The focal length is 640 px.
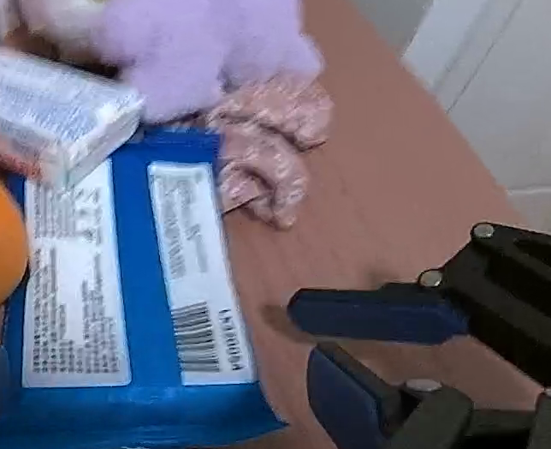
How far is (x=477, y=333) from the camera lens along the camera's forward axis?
0.188m

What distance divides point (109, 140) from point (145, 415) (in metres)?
0.094

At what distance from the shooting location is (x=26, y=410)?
0.151 metres

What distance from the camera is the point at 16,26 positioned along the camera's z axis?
27.4 centimetres

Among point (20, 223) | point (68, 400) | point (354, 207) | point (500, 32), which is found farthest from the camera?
point (500, 32)

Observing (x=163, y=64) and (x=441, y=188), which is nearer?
(x=163, y=64)

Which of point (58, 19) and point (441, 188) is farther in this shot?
point (441, 188)

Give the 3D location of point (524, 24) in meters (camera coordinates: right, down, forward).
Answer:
(0.339, -0.256, 0.776)

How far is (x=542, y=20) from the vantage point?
2.578 feet

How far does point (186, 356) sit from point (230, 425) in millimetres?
23

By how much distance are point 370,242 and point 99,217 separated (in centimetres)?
12.4

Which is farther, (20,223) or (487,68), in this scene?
(487,68)

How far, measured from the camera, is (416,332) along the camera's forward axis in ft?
0.636

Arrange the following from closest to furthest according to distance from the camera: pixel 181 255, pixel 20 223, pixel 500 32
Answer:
1. pixel 20 223
2. pixel 181 255
3. pixel 500 32

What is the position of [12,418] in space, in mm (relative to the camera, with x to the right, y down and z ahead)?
(-66, 51, 149)

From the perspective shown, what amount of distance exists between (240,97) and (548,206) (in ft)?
4.114

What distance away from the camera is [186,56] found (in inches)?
8.76

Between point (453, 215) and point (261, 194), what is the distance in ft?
0.398

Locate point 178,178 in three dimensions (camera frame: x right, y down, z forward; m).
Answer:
(-0.034, -0.016, 0.223)

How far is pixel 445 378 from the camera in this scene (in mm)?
243

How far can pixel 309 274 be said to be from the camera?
24.9cm

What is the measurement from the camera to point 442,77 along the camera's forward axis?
2.615ft

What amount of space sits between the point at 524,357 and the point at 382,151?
6.81 inches
